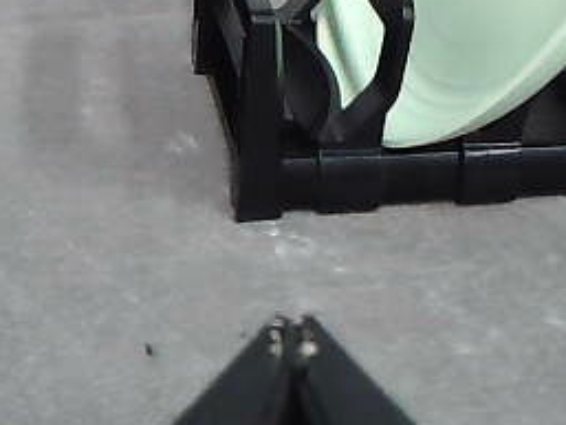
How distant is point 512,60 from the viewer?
333mm

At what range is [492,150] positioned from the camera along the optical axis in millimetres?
361

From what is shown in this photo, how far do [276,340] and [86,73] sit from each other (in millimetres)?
314

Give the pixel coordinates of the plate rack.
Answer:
[252, 117]

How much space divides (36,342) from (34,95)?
0.138 m

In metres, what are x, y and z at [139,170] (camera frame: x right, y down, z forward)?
(-0.052, -0.015, 0.364)

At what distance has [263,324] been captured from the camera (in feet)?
1.004

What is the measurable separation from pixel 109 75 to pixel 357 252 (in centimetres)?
14.4

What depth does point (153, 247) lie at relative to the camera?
0.330m

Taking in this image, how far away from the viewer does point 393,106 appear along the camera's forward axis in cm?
34.9

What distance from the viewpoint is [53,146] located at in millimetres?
371

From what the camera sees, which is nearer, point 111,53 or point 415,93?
point 415,93

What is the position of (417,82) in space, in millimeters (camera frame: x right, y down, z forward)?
(50, -49, 370)

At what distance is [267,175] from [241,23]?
5.3 cm

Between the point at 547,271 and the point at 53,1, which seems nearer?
the point at 547,271

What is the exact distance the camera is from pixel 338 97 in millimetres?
382

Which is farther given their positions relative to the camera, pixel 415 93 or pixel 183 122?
pixel 183 122

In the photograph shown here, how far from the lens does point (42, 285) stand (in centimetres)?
31.1
